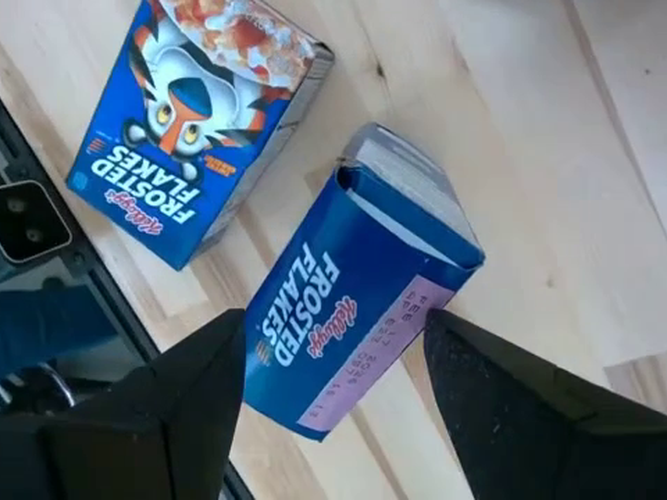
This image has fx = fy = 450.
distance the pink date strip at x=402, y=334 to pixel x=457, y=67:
0.14 metres.
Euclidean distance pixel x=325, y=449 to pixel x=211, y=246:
0.15 metres.
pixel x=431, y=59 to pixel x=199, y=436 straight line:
0.18 metres.
